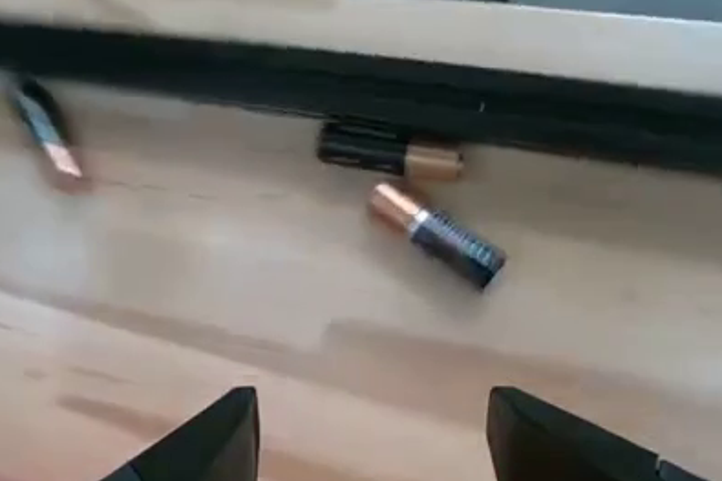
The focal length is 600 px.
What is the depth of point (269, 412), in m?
0.233
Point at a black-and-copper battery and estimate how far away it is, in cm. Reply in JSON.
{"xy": [448, 242], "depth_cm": 19.3}
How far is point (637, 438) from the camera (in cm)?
19.0
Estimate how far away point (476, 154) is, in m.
0.197
